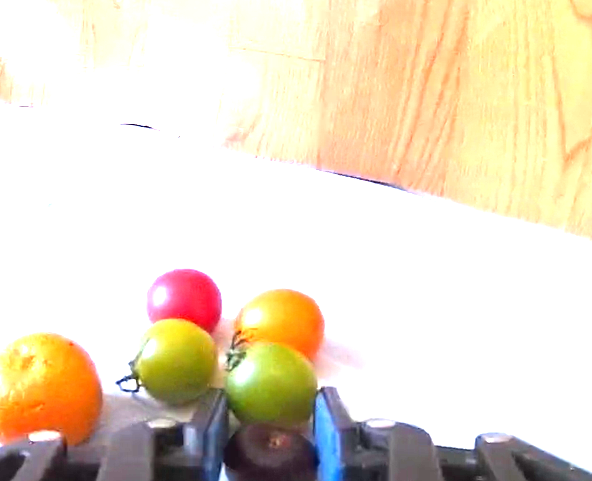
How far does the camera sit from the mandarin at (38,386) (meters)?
0.136m
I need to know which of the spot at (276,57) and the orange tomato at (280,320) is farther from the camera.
the spot at (276,57)
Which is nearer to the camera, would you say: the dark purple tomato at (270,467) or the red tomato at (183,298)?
the dark purple tomato
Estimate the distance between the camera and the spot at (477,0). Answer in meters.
0.283m
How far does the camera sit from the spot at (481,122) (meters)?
0.316m
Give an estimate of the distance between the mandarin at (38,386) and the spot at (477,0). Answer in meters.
0.298m
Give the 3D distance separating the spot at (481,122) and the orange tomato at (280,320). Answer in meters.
0.208m
